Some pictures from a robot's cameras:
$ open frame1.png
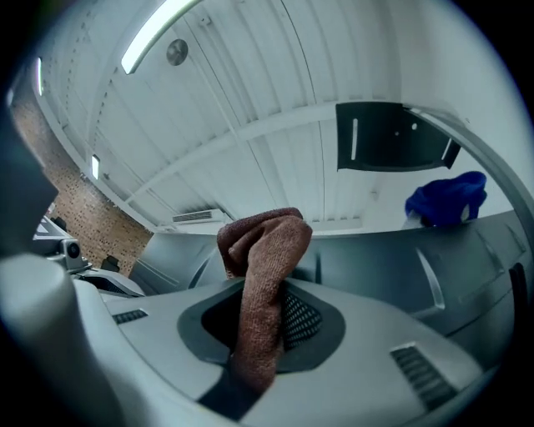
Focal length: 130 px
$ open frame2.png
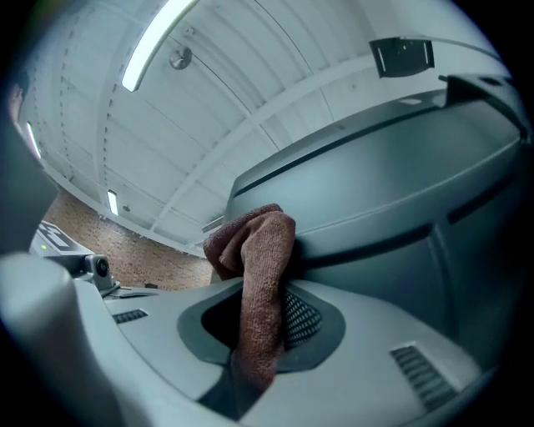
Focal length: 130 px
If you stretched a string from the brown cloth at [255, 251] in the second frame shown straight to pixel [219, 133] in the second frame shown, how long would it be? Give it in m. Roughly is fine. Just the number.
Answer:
1.6
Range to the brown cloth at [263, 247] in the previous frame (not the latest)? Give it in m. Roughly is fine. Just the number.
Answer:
0.1
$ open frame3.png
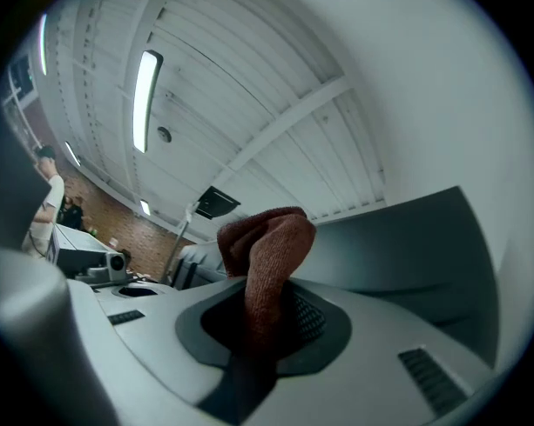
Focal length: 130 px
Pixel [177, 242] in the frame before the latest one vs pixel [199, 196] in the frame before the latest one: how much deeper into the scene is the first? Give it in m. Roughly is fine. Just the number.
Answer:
1.4
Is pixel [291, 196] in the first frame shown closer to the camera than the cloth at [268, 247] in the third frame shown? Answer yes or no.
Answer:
no
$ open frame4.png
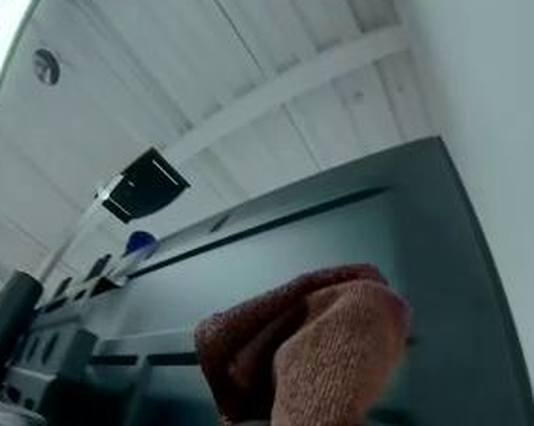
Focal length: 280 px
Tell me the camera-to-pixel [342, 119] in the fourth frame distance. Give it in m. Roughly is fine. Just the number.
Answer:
1.5
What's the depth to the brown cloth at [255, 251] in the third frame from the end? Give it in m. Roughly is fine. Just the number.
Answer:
0.1
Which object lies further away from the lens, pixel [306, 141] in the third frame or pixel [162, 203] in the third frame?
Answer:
pixel [162, 203] in the third frame
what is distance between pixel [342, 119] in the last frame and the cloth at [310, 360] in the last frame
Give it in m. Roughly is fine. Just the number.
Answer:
1.6
